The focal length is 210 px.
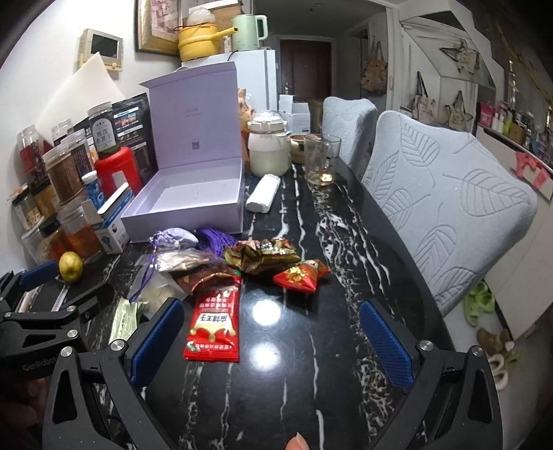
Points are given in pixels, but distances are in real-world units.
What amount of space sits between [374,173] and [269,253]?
39.6cm

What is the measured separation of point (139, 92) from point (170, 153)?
0.53 meters

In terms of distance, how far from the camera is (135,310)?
0.670ft

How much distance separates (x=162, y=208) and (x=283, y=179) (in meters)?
0.29

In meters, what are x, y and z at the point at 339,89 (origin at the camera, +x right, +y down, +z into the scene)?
(1.146, -2.485, 2.850)

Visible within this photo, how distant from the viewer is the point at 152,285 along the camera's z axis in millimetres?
222

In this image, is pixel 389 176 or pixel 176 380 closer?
pixel 176 380

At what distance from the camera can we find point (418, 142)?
0.35m

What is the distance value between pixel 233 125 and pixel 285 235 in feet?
0.97

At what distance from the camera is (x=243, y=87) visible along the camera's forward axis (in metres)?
0.91

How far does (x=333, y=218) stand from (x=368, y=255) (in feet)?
0.34

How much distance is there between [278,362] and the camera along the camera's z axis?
0.19m

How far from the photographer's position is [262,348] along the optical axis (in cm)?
20.2

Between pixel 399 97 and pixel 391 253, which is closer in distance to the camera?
pixel 391 253

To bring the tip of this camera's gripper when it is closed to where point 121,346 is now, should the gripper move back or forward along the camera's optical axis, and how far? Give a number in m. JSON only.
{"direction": "back", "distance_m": 0.069}

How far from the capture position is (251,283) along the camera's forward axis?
0.885 ft

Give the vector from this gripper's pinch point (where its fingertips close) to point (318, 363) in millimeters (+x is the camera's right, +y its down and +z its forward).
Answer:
(46, 92, 55)

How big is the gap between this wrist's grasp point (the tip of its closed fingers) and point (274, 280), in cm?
11.6

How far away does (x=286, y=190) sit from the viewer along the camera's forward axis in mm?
463

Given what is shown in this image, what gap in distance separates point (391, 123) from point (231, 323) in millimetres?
530

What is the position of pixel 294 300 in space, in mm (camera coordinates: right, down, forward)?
(27, 78, 248)

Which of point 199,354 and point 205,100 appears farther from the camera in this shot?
point 205,100

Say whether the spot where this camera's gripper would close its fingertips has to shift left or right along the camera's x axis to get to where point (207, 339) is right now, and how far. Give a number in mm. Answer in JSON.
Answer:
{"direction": "left", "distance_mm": 70}

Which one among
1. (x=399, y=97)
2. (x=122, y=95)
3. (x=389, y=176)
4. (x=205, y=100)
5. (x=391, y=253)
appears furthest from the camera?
(x=399, y=97)

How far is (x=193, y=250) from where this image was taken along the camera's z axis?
27.8 cm

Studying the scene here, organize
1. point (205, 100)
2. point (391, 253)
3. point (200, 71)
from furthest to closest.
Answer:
point (205, 100) > point (200, 71) > point (391, 253)

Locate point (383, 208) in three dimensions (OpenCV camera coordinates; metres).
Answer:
(0.261, -0.064, 0.448)
